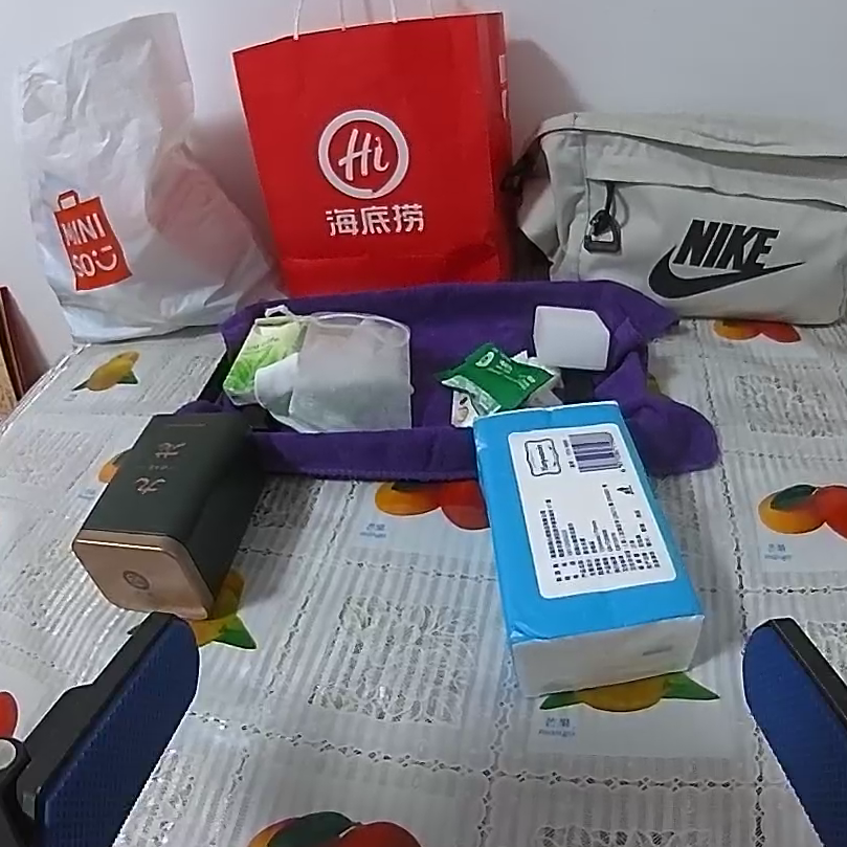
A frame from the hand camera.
- Suppose the image is cut in two down the middle and only the left piece is saved. Is the blue tissue pack in the saved piece? Format: JSON
- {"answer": "no"}
- Would panning the wrist camera slightly left bring the blue tissue pack nearer the image centre? Format: JSON
- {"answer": "no"}
- If the image were rotated 180 degrees, which side would the crinkly white plastic bag near 141,240 be on, left or right? Format: JSON
- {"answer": "right"}
